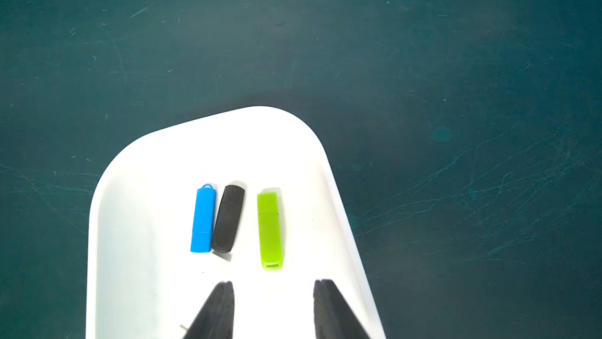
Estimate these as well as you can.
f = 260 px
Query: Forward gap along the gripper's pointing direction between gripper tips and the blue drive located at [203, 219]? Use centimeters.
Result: roughly 11.9 cm
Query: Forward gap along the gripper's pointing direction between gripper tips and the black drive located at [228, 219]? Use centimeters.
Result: roughly 11.9 cm
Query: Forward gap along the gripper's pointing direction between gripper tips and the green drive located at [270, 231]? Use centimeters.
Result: roughly 10.8 cm
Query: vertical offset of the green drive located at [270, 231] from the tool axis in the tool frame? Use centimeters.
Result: down: 6.3 cm
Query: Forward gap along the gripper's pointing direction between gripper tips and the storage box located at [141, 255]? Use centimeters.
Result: roughly 8.9 cm
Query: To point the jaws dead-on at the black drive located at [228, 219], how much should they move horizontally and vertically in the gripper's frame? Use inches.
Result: left: 1.4 in, then down: 2.4 in
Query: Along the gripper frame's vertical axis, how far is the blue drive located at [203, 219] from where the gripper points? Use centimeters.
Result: down: 6.0 cm
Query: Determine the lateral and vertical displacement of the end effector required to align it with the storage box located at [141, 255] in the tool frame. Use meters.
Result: left: 0.104 m, then down: 0.071 m
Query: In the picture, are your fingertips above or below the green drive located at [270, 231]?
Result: below
